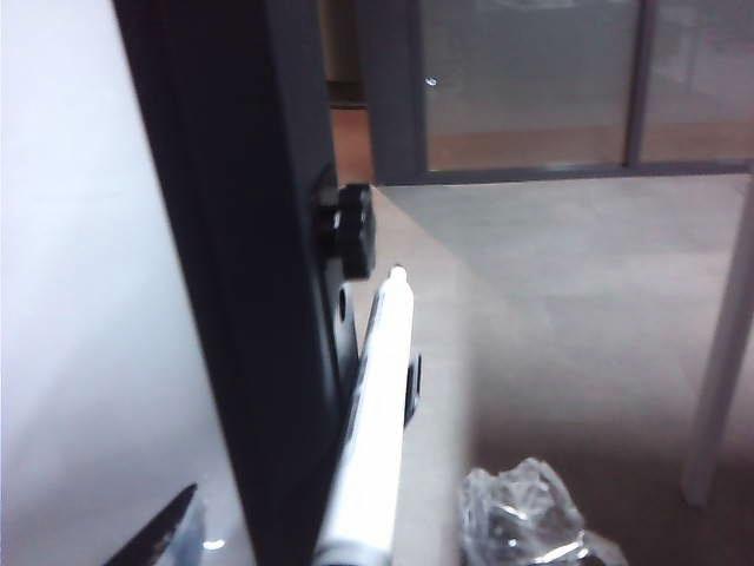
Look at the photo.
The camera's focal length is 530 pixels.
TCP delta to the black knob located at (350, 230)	0 cm right, then 3 cm up, then 4 cm forward.
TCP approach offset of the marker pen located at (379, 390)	4 cm.
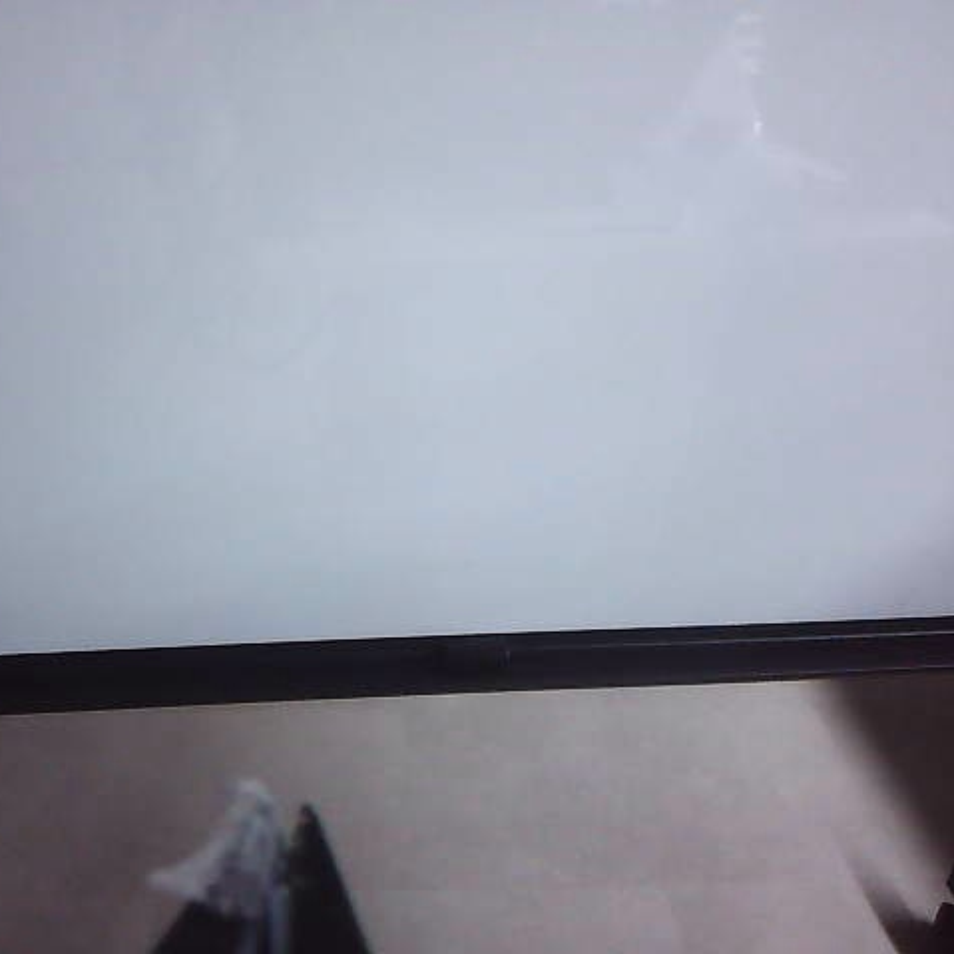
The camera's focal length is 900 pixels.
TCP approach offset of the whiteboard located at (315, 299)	31 cm.
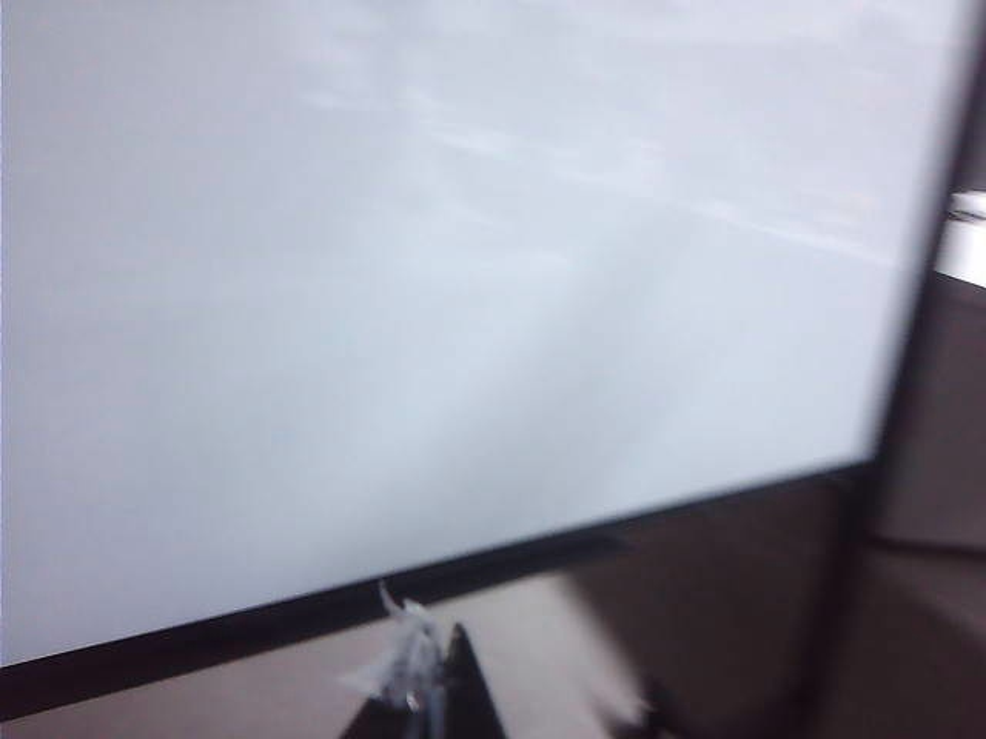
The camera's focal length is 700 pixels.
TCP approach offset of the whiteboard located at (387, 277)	32 cm.
